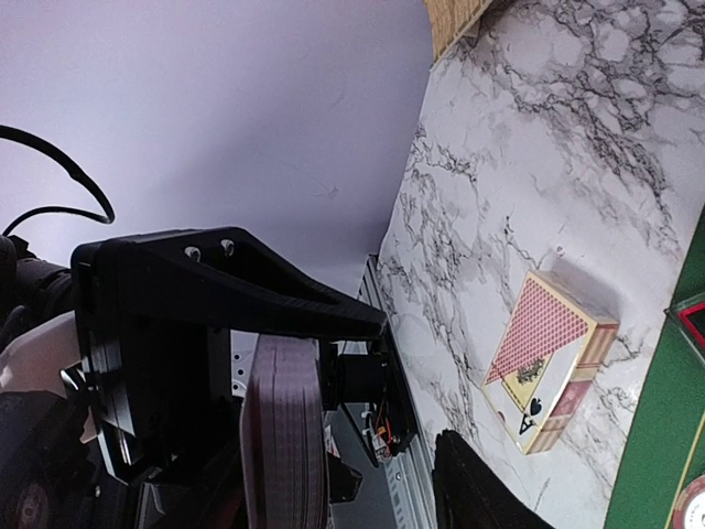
| point (89, 369) depth estimate | 11cm |
| Euclidean distance point (420, 409) to point (501, 468) | 15cm |
| Euclidean distance point (596, 241) to point (565, 179) | 5cm |
| distance from camera to point (268, 477) | 8cm |
